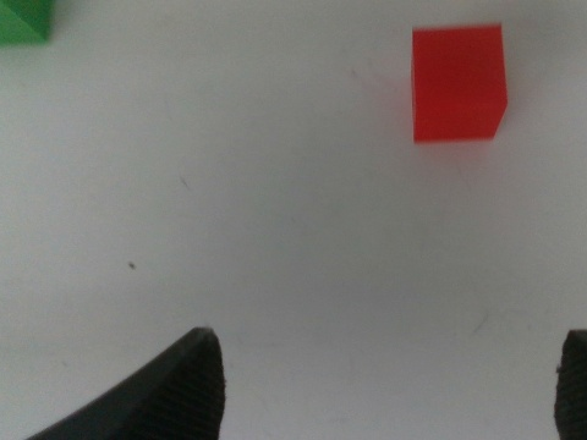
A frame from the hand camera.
Which way, left or right, would I slide the gripper in a photo edit to move it away from the red cube seen at (457, 71)?
[A] left [B] right
[A] left
If you had to nudge the red cube seen at (457, 71) out of the gripper's reach, which direction, right or left, in the camera frame would you nudge it?
[A] left [B] right
[B] right
Would cropping away the left half of the photo leave the green cube seen at (10, 22) in it?
[A] no [B] yes
[A] no
